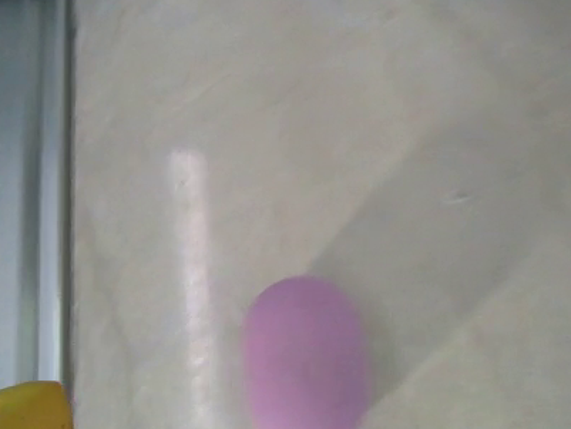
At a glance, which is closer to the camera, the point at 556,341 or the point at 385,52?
the point at 556,341

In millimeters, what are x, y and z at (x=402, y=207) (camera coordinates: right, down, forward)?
(46, -3, 218)

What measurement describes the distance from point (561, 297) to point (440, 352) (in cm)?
4.8

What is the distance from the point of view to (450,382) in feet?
0.651

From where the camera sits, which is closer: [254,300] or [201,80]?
[254,300]

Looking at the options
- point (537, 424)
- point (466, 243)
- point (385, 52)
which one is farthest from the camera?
point (385, 52)

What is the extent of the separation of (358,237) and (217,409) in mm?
85

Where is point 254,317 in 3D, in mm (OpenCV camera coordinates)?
(-12, 39, 217)

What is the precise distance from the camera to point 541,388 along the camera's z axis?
19.1cm

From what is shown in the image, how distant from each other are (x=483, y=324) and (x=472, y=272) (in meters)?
0.019

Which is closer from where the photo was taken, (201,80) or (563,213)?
(563,213)

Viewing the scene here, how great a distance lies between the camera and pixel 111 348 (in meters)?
0.230

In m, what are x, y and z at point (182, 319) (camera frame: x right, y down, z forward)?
(-0.041, 0.042, 0.227)

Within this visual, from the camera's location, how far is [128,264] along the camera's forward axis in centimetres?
23.8

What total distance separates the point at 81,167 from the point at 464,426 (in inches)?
7.54

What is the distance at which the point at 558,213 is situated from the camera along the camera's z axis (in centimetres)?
20.4

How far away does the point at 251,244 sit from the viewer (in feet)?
0.750

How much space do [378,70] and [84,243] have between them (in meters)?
0.146

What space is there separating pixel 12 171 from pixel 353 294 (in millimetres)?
167

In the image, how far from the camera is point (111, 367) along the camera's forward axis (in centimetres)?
22.8

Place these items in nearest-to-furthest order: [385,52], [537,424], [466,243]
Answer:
1. [537,424]
2. [466,243]
3. [385,52]

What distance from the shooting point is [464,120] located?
222 mm

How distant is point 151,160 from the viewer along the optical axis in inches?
9.80
